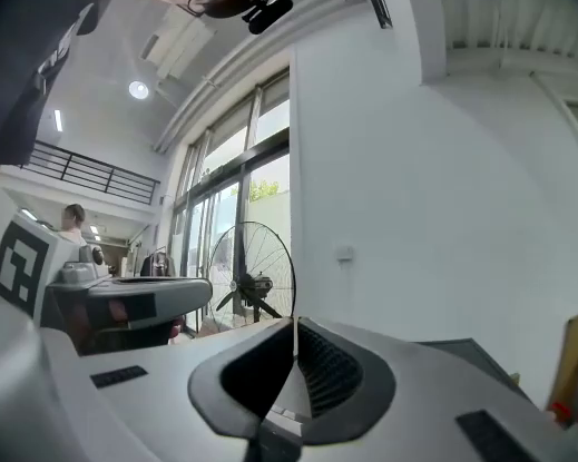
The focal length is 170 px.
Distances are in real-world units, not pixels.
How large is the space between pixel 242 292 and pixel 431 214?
3.979ft

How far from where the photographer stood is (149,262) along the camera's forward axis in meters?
2.711

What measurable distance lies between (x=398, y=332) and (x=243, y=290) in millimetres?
948

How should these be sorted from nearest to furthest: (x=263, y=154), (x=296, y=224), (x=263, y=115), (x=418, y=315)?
(x=418, y=315), (x=296, y=224), (x=263, y=154), (x=263, y=115)

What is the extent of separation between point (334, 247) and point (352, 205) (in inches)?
11.72

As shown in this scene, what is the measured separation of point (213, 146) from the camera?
11.066 ft

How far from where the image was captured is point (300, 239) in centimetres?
120.5

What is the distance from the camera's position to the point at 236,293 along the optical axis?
41.01 inches

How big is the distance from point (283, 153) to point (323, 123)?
0.779 m

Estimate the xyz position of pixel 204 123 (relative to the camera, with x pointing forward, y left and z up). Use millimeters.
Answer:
(3632, 2134, 2716)

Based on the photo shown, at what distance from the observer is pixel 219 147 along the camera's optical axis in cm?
311.6

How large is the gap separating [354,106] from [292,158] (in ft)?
2.269

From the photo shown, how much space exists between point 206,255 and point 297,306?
2001 millimetres

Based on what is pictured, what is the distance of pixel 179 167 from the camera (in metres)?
4.094

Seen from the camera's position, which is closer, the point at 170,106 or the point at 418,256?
the point at 418,256

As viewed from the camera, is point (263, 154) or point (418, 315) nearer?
point (418, 315)

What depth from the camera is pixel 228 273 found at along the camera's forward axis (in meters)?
2.143

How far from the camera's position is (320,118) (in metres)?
1.343

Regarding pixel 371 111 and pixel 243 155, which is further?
pixel 243 155

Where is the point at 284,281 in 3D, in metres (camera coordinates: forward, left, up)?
(1.091, 0.031, -0.333)

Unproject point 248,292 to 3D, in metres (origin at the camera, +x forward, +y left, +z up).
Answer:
(0.995, 0.251, -0.377)

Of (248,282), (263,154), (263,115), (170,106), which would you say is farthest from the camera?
(170,106)

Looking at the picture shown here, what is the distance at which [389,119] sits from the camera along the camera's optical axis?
3.209 ft
